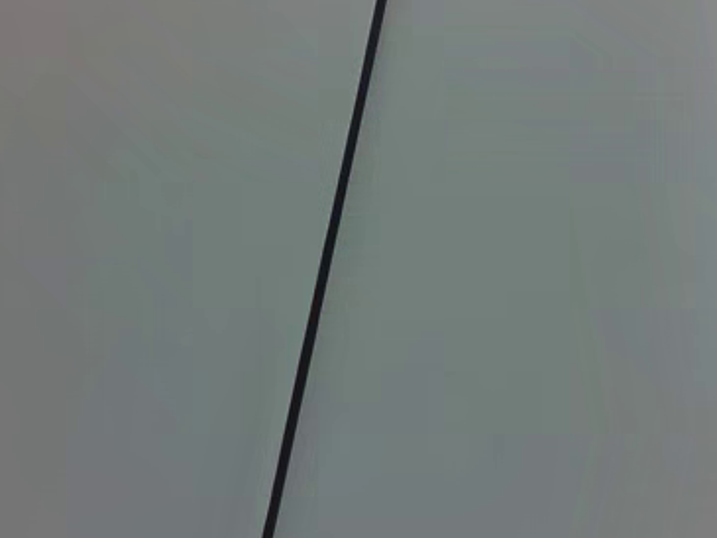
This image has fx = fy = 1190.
From where the picture was taken, pixel (105, 142) is about 16 inches away.
Straight-line distance, pixel (105, 142) to pixel (399, 487): 6 inches.
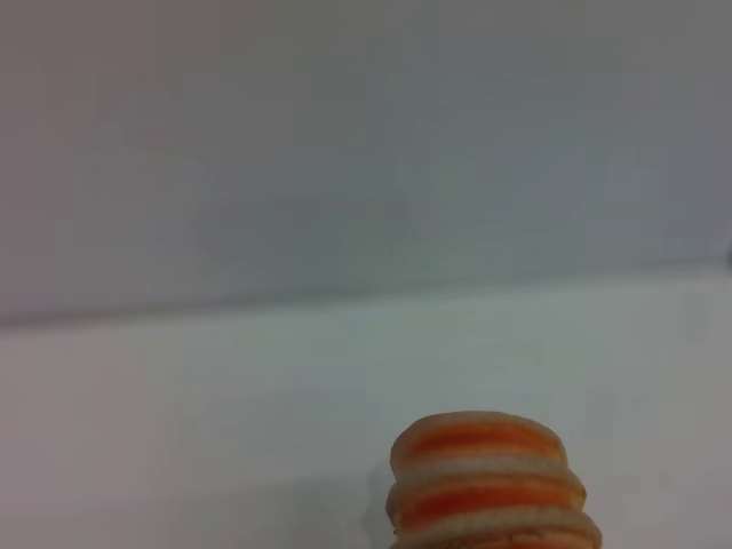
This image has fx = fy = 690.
From where the picture was taken, pixel (149, 33) is about 10 inches away.
Straight-line distance, pixel (492, 358) to pixel (360, 68): 6 inches.
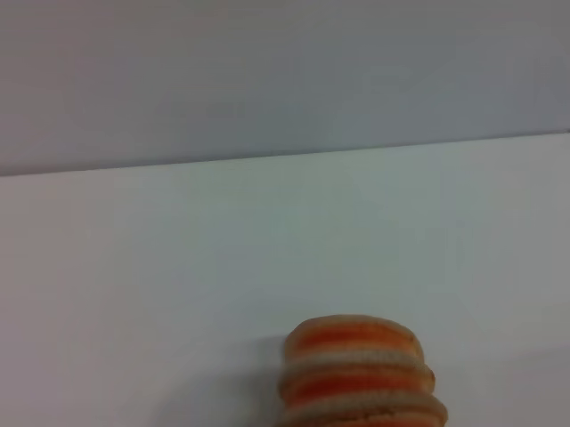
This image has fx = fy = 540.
From where the picture was taken, pixel (511, 153) is about 14 inches away.
Straight-line distance, pixel (323, 213) to pixel (443, 124): 4 inches.
